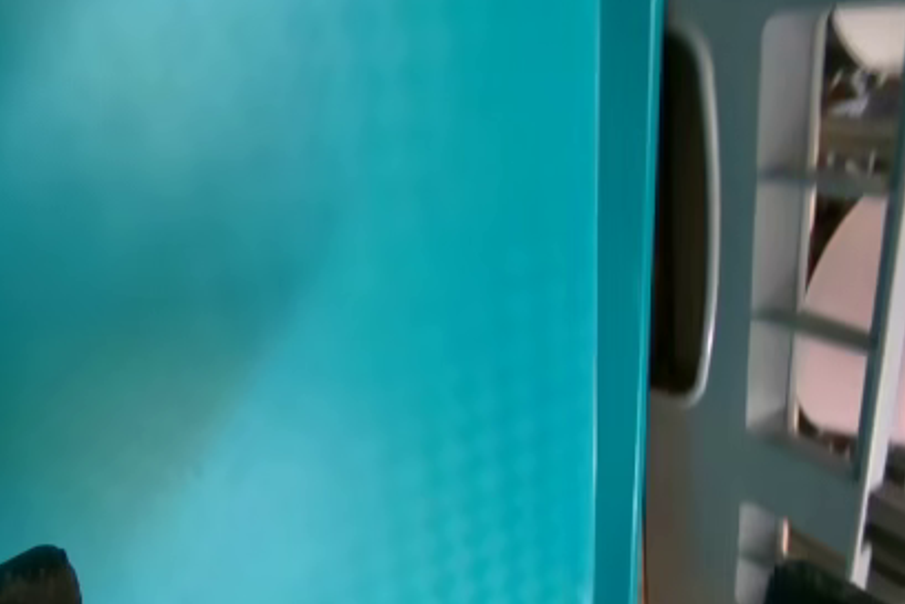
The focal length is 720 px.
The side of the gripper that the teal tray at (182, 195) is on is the left.
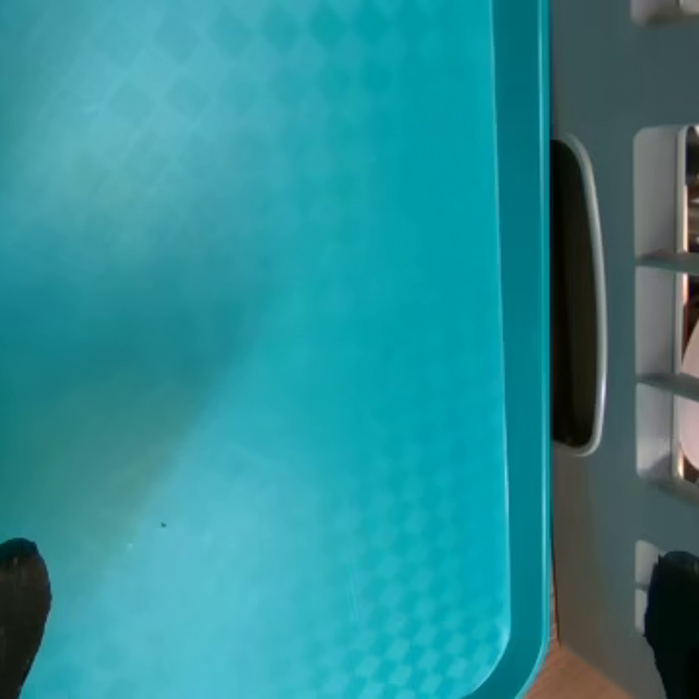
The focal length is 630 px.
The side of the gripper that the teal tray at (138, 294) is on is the left.
